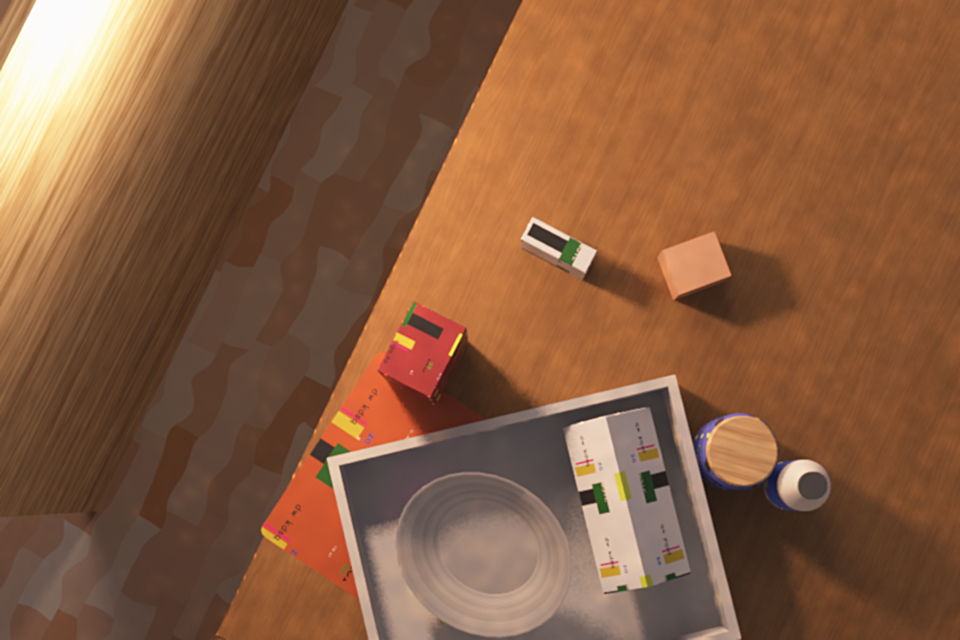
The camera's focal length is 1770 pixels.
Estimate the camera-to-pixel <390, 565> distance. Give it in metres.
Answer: 2.03
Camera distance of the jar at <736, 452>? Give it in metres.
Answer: 1.92
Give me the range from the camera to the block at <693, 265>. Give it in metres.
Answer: 2.01
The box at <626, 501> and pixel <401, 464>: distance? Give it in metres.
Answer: 0.27
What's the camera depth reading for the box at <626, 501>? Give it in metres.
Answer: 1.94
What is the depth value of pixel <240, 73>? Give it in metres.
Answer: 2.38
